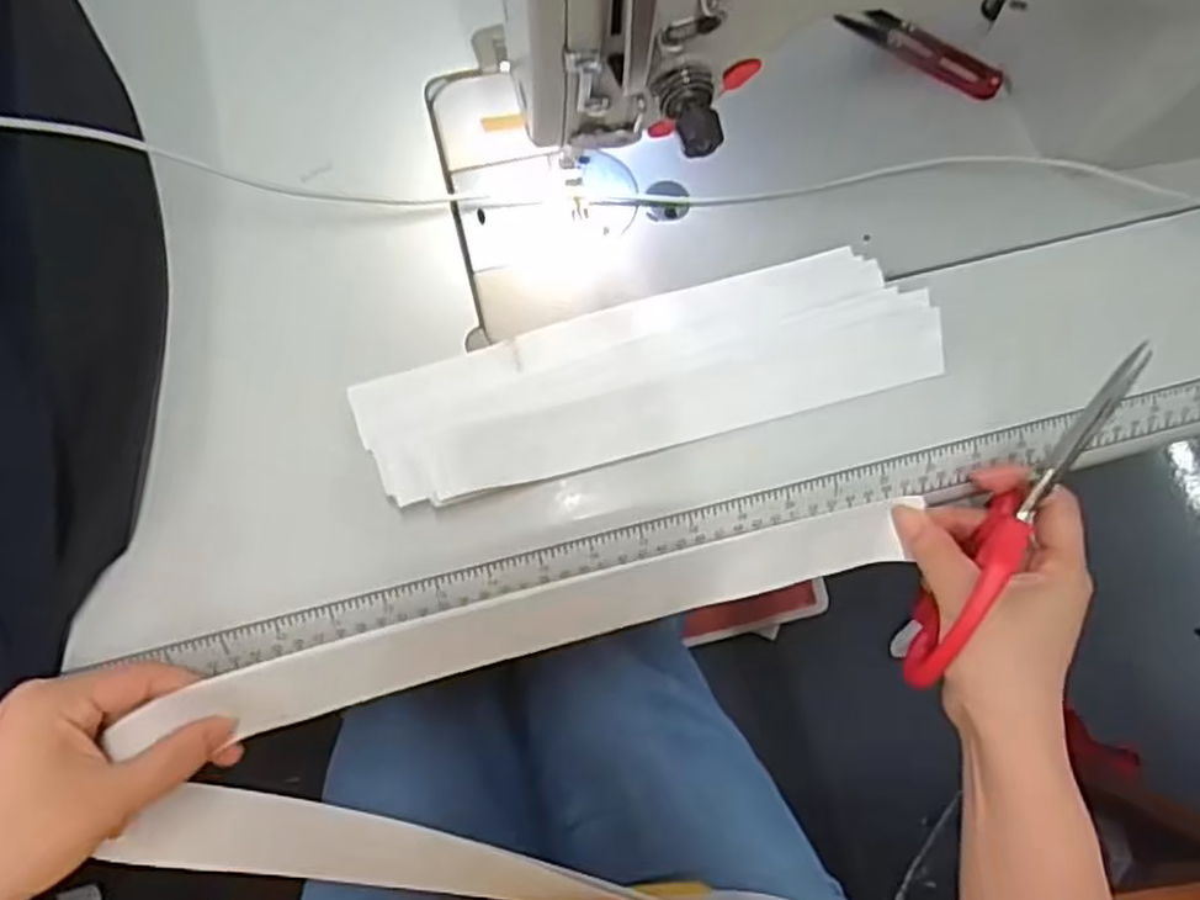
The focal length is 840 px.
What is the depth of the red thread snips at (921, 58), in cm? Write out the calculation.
Opposite edges: (837, 15), (993, 98)
Actual size ~ 10.4 cm
Size in pixels = sqrt((993 - 837)**2 + (98 - 15)**2) = 177 px
Depth = focal length * actual size / size in pixels = 840 * 10.4 / 177 = 49.4 cm
